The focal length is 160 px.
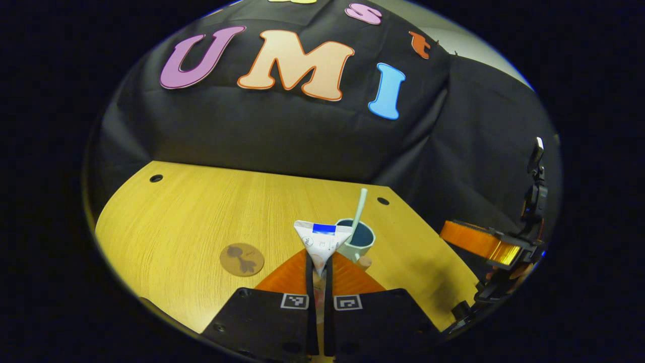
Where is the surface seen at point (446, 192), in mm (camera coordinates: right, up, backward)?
(614, -44, -622)

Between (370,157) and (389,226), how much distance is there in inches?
13.73

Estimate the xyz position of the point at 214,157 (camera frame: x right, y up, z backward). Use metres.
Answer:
(-0.380, 0.113, -0.472)

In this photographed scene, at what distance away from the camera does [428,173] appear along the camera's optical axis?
0.710 meters

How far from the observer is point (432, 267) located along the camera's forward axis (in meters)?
0.322

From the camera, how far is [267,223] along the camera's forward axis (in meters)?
0.357

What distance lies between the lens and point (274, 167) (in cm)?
57.5

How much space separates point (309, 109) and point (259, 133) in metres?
0.186

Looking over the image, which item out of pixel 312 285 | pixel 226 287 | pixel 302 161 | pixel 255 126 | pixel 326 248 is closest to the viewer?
pixel 312 285

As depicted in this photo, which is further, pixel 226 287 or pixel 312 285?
pixel 226 287

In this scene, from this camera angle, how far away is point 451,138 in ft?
1.879

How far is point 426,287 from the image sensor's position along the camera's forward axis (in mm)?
256

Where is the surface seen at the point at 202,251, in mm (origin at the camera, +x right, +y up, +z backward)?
(-226, -143, -217)

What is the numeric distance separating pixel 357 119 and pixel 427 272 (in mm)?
614

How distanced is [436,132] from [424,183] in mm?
320

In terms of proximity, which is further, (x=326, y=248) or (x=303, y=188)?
(x=303, y=188)

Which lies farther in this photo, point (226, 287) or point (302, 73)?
point (302, 73)

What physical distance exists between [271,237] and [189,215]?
0.214 m

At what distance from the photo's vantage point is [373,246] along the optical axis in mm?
374

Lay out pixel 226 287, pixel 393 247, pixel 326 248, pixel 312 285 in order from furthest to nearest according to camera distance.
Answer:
pixel 393 247 > pixel 226 287 > pixel 326 248 > pixel 312 285

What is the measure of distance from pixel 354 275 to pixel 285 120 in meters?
0.511

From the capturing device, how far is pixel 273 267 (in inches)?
9.90

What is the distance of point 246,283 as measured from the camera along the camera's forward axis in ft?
0.655
